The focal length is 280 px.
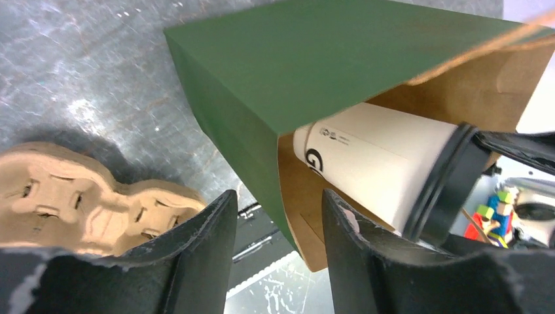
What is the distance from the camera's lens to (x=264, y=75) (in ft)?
0.588

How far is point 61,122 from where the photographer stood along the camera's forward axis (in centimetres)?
31.1

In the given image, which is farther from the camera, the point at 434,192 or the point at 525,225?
the point at 525,225

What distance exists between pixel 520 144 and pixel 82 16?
0.397 meters

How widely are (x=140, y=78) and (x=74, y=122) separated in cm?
8.7

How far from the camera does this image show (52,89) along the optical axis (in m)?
0.301

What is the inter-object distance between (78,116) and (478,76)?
0.399m

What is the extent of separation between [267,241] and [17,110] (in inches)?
14.16

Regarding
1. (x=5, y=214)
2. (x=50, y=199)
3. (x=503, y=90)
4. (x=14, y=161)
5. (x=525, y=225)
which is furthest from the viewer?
(x=525, y=225)

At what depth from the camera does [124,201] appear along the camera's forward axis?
11.78 inches

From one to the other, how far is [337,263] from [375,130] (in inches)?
4.26

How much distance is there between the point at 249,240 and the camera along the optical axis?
0.454 metres

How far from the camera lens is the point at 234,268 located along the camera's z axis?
453 millimetres

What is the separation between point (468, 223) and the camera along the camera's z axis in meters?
0.726

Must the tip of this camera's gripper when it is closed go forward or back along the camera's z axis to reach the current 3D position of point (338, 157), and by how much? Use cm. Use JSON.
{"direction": "forward", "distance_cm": 4.7}

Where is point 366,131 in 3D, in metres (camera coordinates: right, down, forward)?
(0.056, -0.018, 0.187)

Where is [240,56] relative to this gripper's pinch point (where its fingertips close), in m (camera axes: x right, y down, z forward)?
(-0.030, -0.096, 0.065)

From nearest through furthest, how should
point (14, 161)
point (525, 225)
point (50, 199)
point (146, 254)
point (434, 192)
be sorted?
1. point (146, 254)
2. point (434, 192)
3. point (14, 161)
4. point (50, 199)
5. point (525, 225)

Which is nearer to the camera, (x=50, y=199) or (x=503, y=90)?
(x=503, y=90)

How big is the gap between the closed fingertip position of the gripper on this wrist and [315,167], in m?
0.077

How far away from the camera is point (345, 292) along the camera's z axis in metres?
0.088

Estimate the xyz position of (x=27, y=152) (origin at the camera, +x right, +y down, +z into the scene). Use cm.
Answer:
(-22.4, -0.5, 24.7)

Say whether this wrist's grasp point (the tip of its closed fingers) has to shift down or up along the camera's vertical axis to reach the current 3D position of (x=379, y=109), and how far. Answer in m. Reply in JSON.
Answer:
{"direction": "up", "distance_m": 0.053}

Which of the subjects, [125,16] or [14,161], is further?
[125,16]

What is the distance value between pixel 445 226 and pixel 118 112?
1.141 feet

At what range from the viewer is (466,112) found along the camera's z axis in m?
0.244

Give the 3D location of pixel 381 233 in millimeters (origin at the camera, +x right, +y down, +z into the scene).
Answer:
(31, 23, 87)
